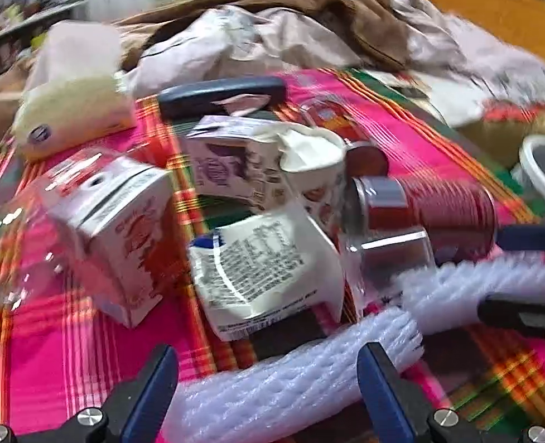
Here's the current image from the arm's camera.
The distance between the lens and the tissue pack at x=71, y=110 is 29.9 cm.
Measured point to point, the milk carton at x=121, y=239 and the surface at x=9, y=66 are 243.9 cm apart.
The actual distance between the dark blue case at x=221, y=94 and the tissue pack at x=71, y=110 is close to 16.2 cm.
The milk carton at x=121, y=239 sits 13.6 cm from the camera.
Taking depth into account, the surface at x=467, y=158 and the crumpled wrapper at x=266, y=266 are 27.4 cm apart.
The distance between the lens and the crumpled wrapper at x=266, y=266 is 14.4 cm.
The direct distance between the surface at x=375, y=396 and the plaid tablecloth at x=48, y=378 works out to 15.9 cm.
